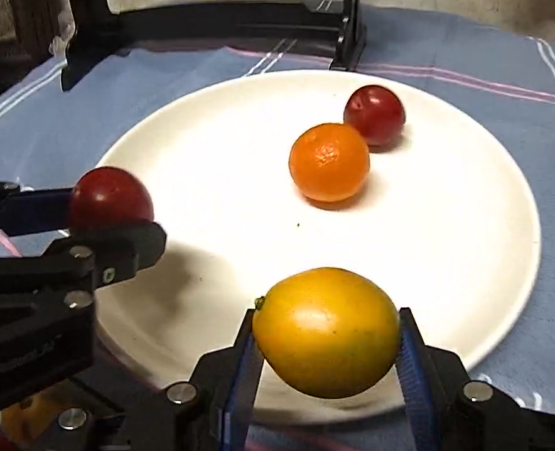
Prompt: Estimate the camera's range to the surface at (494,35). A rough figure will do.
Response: The surface at (494,35) sits about 377 mm away.

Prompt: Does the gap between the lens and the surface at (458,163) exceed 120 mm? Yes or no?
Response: Yes

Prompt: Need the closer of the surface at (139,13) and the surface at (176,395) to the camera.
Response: Pretty sure it's the surface at (176,395).

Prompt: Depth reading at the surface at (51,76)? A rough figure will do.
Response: Approximately 427 mm.

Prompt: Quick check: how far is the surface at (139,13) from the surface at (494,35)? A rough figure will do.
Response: I'd say 437 mm.

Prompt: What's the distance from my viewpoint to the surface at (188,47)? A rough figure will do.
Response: Around 427 mm.

